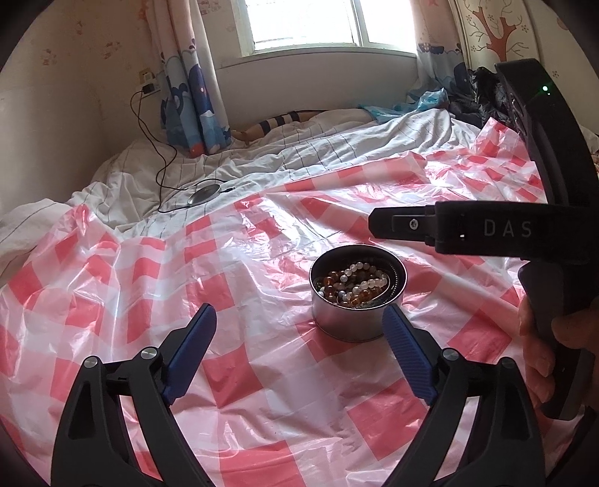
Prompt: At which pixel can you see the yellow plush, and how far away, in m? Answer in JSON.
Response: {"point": null, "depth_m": null}

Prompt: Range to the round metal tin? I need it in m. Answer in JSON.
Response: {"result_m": 0.188}

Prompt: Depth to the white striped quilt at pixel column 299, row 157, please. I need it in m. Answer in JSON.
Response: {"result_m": 0.686}

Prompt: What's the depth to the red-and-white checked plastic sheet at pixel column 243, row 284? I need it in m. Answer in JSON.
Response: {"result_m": 0.277}

